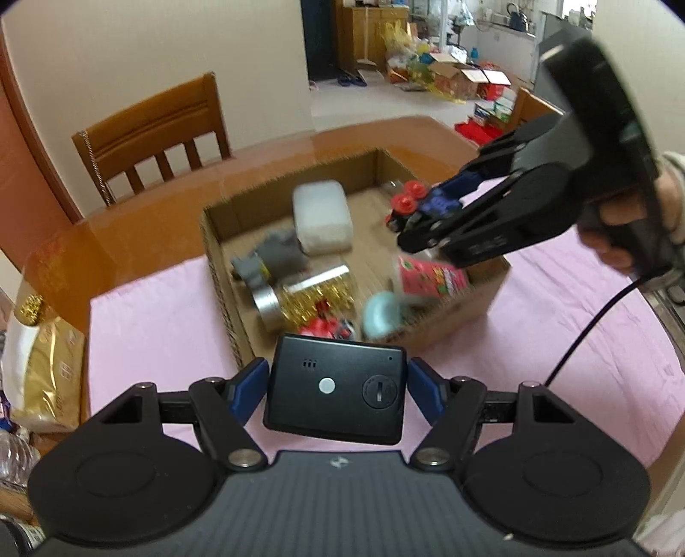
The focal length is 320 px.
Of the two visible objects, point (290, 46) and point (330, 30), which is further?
point (330, 30)

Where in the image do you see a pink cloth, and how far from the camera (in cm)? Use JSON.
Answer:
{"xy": [150, 321], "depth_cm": 33.6}

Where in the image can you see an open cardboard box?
(214,240)

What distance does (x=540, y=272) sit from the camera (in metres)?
0.354

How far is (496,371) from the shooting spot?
0.285m

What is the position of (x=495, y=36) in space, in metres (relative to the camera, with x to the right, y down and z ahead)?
(2.153, -3.450, 2.929)

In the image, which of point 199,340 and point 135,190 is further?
point 135,190

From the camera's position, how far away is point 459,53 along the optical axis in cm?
262.5

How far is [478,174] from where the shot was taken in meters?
0.217

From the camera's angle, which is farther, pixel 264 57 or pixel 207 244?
pixel 264 57

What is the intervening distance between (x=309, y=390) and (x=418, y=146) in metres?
0.539

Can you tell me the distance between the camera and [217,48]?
4.447ft

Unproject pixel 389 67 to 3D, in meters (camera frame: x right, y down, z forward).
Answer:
(0.575, -2.486, 2.937)

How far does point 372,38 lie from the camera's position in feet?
9.082

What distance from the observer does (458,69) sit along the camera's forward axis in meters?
2.359

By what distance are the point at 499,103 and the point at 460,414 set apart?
2061mm

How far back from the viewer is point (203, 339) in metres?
0.322

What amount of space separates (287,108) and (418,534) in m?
2.252

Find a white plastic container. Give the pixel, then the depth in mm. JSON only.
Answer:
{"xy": [322, 220], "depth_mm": 344}
